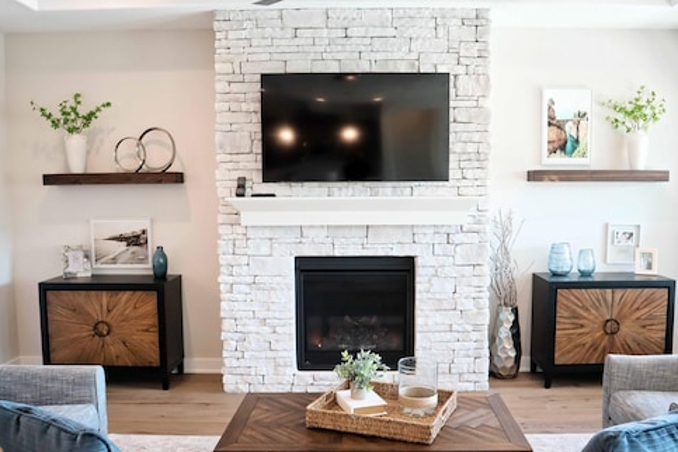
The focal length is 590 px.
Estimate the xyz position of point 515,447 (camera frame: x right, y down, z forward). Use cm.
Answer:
(65, 81, 210)

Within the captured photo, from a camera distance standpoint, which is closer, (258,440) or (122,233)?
(258,440)

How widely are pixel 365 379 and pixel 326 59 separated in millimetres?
2400

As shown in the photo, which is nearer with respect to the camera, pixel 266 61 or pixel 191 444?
pixel 191 444

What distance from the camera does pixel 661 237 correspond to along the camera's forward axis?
14.5 ft

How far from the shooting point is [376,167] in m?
3.98

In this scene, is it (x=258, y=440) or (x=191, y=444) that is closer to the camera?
(x=258, y=440)

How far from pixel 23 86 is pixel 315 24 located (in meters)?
2.35

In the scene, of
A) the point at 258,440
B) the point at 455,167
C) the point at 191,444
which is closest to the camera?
the point at 258,440

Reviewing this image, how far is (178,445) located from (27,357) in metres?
2.15

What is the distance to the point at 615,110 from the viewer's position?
429 centimetres

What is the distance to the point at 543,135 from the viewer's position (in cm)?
438

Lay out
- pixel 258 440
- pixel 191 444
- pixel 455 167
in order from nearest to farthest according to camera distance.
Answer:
1. pixel 258 440
2. pixel 191 444
3. pixel 455 167

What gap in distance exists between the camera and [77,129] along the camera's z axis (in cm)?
446

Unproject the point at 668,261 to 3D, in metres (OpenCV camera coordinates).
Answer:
(2.56, 0.28, 4.44)

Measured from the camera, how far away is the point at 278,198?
12.8 feet

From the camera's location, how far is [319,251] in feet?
13.4

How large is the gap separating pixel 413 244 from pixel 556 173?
1.20 m

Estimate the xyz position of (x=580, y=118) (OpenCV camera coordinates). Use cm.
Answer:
(182, -81, 436)

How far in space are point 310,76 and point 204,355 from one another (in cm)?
228

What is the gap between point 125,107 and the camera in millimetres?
4544

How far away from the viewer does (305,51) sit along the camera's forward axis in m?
4.02

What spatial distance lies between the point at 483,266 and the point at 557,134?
1213 millimetres
